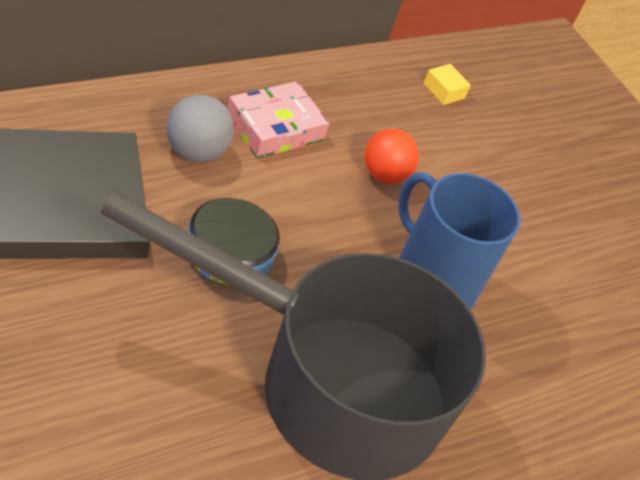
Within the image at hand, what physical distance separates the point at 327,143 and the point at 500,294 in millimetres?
247

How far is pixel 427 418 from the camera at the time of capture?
0.921 meters

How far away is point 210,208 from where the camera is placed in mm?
976

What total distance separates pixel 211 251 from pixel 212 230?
0.376 ft

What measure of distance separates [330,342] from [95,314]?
0.689ft

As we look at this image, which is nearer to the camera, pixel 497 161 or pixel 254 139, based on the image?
pixel 254 139

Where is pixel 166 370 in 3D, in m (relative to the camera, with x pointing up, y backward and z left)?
(-0.111, -0.891, 0.131)

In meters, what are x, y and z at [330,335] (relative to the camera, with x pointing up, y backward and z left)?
(-0.087, -0.954, -0.010)

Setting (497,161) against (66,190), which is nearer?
(66,190)

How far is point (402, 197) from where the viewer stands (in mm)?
1024

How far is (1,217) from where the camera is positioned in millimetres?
922

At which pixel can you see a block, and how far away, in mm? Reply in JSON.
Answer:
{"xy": [446, 84], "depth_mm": 1210}

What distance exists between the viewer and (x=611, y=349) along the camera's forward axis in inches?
40.68

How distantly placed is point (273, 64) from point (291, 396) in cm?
47.8

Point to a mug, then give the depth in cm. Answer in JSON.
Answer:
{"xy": [469, 217], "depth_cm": 102.0}

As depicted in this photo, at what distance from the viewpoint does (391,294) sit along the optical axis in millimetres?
940

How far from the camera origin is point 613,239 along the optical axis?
1139mm

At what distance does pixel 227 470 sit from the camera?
84.5 cm

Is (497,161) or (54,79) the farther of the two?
(54,79)
